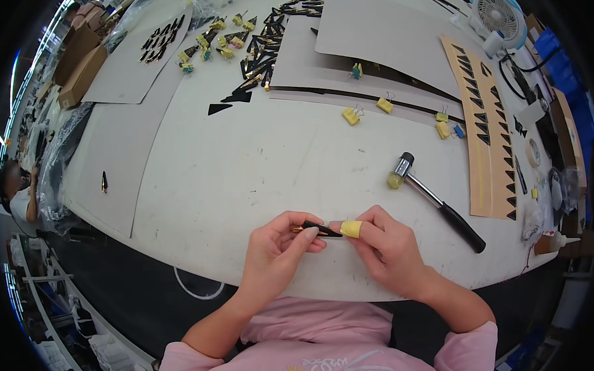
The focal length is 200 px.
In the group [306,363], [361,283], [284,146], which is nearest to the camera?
[306,363]

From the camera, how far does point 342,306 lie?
323 mm

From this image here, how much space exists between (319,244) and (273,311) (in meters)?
0.20

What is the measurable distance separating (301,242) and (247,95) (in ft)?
0.88

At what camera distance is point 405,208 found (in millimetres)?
274

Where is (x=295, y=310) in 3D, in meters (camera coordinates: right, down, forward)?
(-0.004, 0.233, 0.327)

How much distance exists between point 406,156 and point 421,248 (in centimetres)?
14.4

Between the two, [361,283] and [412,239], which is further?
[361,283]

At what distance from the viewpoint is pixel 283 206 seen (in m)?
0.29

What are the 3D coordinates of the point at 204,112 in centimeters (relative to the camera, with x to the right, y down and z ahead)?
(-17.3, -13.5, 33.1)

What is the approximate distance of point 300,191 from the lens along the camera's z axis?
11.43 inches

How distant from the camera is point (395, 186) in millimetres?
265

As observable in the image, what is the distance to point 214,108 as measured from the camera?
33.2 cm

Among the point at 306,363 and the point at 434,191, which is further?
the point at 434,191

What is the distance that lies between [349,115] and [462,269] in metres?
0.34

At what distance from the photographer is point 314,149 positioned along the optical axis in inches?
11.90

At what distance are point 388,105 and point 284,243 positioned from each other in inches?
10.90

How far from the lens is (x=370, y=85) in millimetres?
306

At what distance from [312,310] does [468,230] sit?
316mm

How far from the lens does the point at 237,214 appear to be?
288mm

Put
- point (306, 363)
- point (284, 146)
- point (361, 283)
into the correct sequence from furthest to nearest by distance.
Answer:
point (284, 146), point (361, 283), point (306, 363)

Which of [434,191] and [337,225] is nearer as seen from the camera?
[337,225]

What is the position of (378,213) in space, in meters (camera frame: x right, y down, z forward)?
(0.097, 0.033, 0.226)
